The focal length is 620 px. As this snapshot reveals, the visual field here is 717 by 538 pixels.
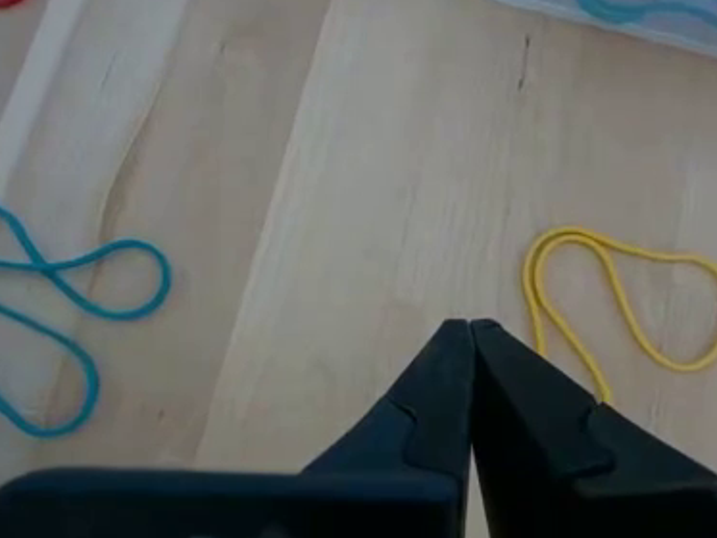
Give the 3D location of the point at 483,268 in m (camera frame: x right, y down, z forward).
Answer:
(0.042, 0.000, 0.207)

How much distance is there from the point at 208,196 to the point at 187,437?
7.7 centimetres

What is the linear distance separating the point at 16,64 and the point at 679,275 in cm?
23.8

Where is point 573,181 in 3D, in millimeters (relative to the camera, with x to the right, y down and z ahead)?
(76, -31, 213)

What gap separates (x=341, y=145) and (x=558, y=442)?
162 mm

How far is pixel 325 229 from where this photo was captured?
0.683ft

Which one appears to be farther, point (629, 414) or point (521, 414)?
point (629, 414)

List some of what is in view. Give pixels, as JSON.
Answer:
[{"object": "blue band", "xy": [20, 306]}, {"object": "yellow band", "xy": [635, 300]}]

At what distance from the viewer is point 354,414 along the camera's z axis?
19.8 centimetres

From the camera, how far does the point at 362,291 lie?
205mm

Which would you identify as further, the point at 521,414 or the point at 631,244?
the point at 631,244

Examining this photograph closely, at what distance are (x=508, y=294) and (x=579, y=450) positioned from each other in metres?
0.145

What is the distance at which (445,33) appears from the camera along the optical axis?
221 mm

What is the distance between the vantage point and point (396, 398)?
3.03 inches

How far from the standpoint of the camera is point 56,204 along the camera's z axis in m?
0.207

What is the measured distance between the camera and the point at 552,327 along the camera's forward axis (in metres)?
0.204

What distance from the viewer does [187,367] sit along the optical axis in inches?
7.86
